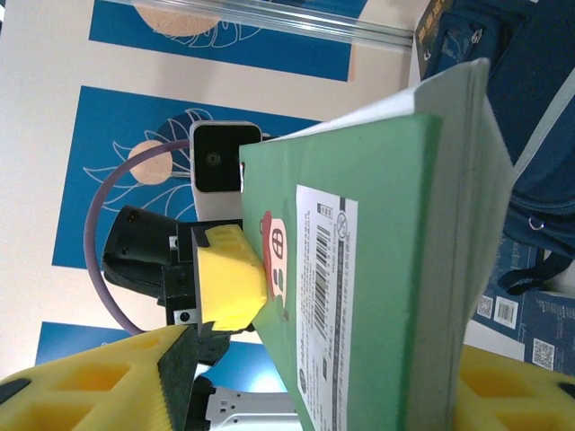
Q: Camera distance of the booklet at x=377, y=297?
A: 56 millimetres
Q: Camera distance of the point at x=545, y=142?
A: 250 millimetres
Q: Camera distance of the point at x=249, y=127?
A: 213 millimetres
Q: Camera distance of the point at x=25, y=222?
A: 775 millimetres
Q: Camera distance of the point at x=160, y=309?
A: 785 millimetres
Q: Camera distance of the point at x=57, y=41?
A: 794 millimetres
